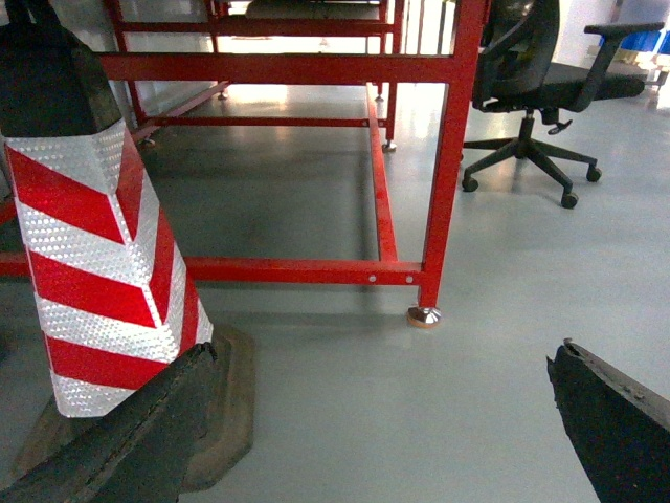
What distance separates the office chair near <534, 94> from the camera?

1.441 metres.

What distance separates the spot at pixel <151, 277> from the camera?

0.590 metres.

What distance separates the spot at pixel <198, 373> from the camera?

0.095 metres.

What distance separates the spot at pixel <53, 410> from the camera?

0.740 metres.

What distance separates the spot at pixel <586, 177> from the camera?

1.814 metres.

What distance separates the spot at pixel <361, 344> from the camera?

0.928 metres.

Can you tell if the spot at pixel <81, 161> is more than 0.9 metres away from the camera? Yes or no?

No.

